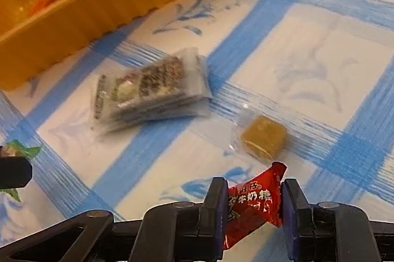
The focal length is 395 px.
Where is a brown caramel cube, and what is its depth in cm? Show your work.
Position in the image: (266, 137)
Edge pixels: (246, 126), (282, 149)
Size in the image = sqrt((282 - 246)^2 + (149 - 126)^2) = 43 px
Actual size ≈ 2.4 cm
Depth = focal length * actual size / size in the image = 395 * 2.4 / 43 = 22.0 cm
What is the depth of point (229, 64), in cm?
27.2
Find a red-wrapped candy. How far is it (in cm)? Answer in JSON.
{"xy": [251, 203], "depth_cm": 13.6}
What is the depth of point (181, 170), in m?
0.227
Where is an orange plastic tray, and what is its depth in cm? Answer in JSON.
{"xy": [129, 4], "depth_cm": 31.4}
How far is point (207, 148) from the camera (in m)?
0.232
